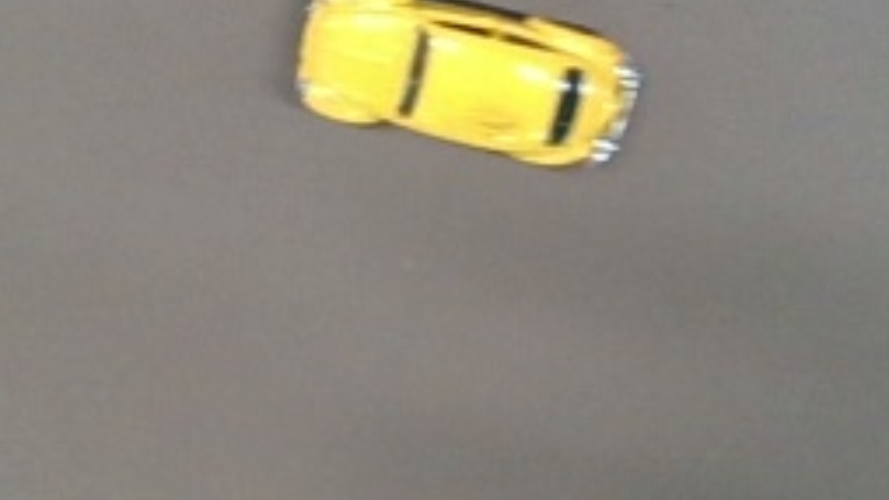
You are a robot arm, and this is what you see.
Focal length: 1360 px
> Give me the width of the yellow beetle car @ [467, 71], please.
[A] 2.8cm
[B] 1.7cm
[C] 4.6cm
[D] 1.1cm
C
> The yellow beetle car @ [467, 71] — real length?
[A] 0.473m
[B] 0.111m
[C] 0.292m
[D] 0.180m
B
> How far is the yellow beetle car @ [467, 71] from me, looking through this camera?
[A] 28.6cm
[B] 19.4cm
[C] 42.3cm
C
